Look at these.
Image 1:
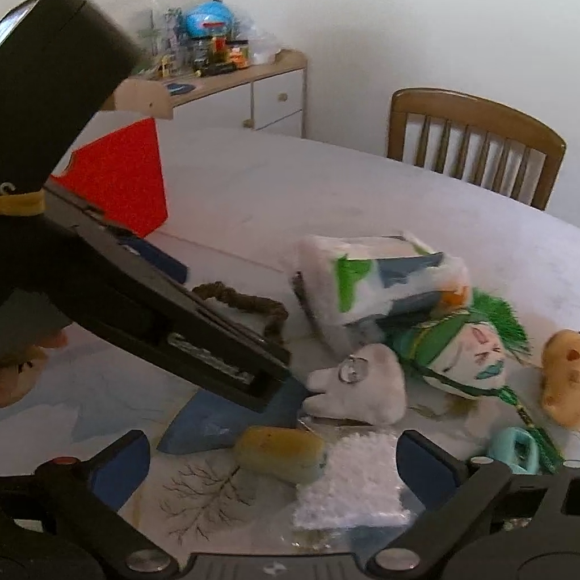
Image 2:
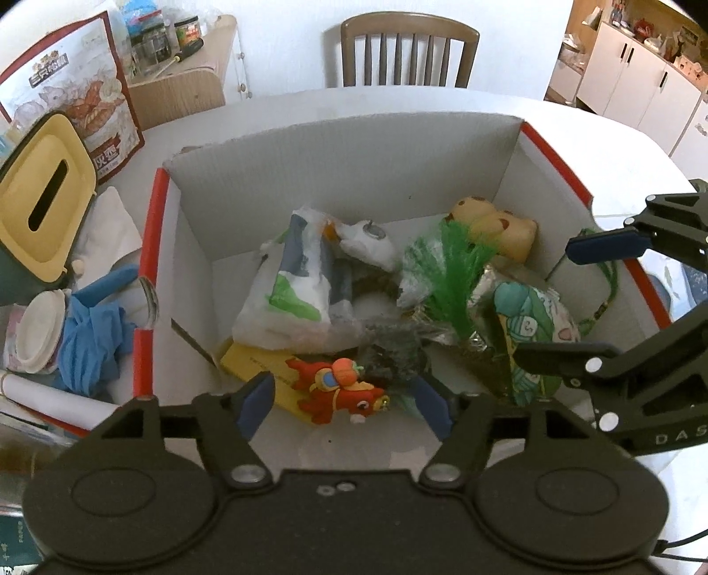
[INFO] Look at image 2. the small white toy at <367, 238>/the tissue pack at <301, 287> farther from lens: the small white toy
